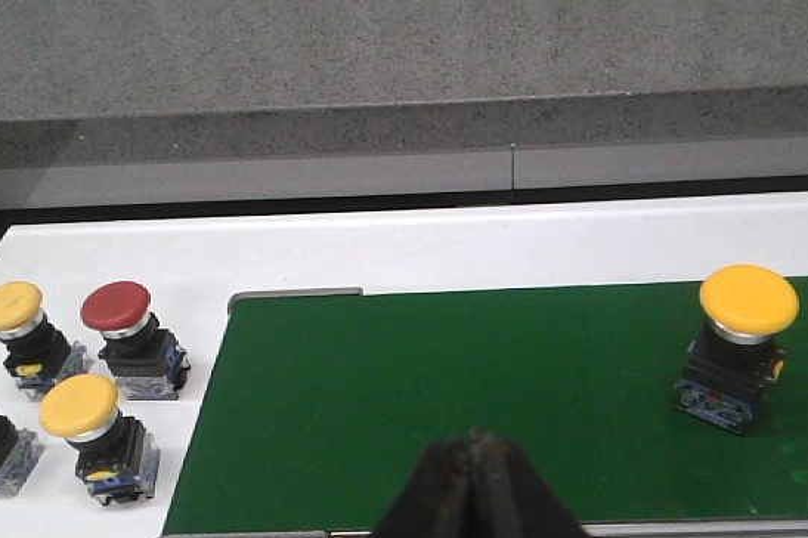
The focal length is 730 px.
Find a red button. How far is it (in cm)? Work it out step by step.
Pixel: (114, 306)
Opposite edges: (83, 305), (148, 305)
Apparent size = 148 - 83 = 65 px
True size ≈ 3.6 cm
Distance from the camera = focal length * true size / apparent size = 730 * 3.6 / 65 = 40.4 cm
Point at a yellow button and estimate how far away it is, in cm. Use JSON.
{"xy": [745, 296], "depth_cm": 31.7}
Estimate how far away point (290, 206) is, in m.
0.593
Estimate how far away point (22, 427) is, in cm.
45.3
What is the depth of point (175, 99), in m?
0.531
